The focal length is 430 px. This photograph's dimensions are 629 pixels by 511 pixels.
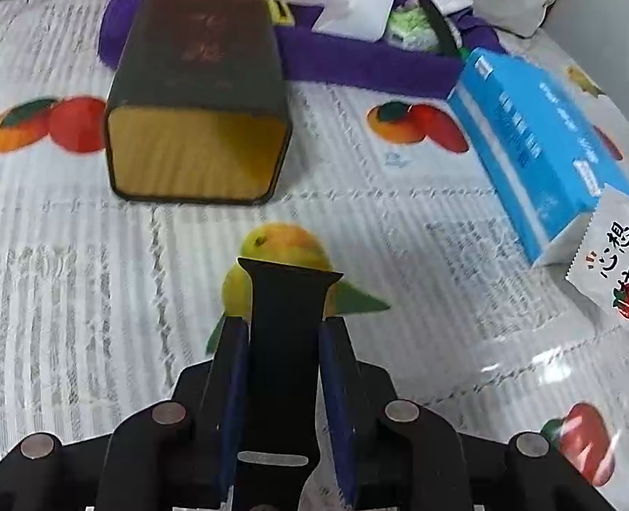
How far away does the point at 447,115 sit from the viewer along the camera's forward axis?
31.5 cm

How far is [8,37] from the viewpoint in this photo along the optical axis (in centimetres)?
23.8

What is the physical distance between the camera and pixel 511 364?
0.20 metres

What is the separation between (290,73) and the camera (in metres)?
0.28

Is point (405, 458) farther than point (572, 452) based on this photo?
No

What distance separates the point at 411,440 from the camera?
0.242ft

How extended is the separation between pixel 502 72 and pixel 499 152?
2.30 inches

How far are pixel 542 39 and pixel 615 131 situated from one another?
0.709ft

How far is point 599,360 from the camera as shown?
0.730 feet

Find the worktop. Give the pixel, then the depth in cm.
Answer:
(8, 267), 16.0 cm

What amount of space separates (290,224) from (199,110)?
3.07 inches

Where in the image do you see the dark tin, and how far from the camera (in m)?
(196, 105), 0.159 m

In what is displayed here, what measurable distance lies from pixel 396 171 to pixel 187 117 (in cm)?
14.3

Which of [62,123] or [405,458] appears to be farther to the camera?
[62,123]

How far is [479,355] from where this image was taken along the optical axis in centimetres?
20.2

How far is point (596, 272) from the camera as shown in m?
0.19

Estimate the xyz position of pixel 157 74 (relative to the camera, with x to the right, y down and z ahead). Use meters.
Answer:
(-0.066, -0.075, 0.162)

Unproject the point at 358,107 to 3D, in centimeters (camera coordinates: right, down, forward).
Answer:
(3.1, -10.2, 28.6)

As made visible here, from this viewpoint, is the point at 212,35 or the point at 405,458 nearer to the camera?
the point at 405,458
